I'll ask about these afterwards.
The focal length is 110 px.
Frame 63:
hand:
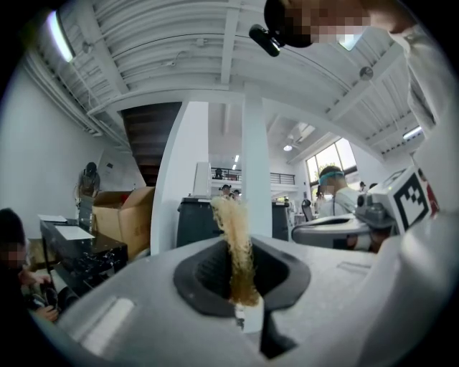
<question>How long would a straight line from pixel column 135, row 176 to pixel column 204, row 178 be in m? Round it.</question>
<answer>Approximately 1.8 m</answer>
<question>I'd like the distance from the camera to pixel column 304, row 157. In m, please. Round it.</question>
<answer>Approximately 5.7 m</answer>
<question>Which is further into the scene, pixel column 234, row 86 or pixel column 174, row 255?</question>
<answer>Pixel column 234, row 86</answer>
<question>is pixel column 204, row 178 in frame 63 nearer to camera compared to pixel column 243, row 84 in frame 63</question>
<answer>No</answer>
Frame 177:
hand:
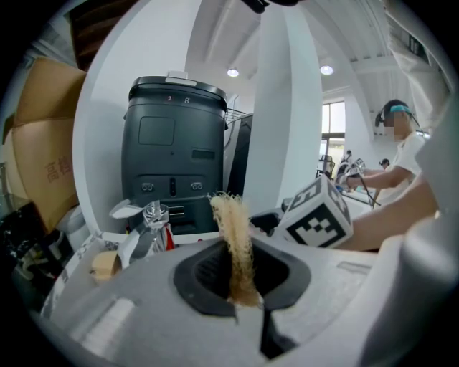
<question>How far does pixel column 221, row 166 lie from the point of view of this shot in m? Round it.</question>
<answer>Approximately 0.6 m</answer>
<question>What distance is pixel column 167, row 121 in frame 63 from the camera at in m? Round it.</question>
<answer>Approximately 1.6 m</answer>
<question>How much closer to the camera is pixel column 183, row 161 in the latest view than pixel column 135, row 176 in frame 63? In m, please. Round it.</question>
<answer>1.6 m</answer>
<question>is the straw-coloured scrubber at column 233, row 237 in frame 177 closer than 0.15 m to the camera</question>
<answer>Yes</answer>
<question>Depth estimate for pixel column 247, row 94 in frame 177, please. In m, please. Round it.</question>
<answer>Approximately 4.5 m</answer>
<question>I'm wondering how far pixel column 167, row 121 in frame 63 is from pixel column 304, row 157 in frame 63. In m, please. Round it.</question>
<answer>Approximately 6.8 m</answer>
